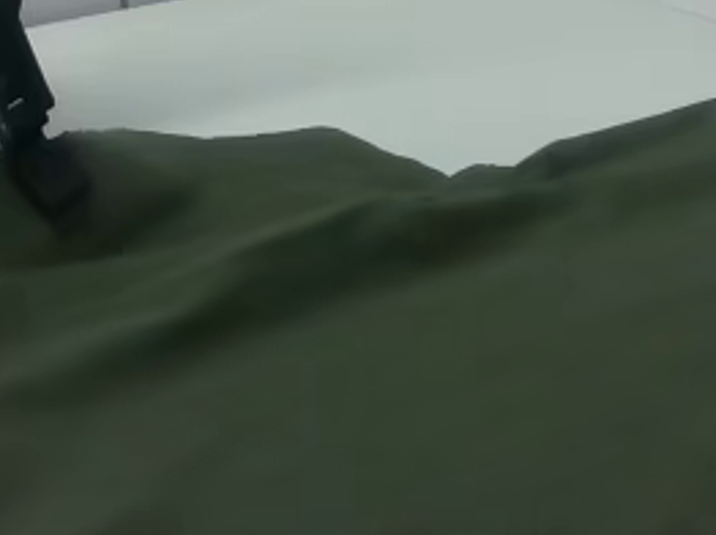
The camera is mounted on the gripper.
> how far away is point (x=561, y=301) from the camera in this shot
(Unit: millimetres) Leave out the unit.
468
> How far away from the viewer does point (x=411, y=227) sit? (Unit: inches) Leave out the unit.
20.2
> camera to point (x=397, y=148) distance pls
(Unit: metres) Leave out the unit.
0.624
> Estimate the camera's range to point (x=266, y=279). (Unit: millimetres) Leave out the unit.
493
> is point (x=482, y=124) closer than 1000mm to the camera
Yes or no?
yes
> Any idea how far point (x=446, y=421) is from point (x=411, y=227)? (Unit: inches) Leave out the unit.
4.5
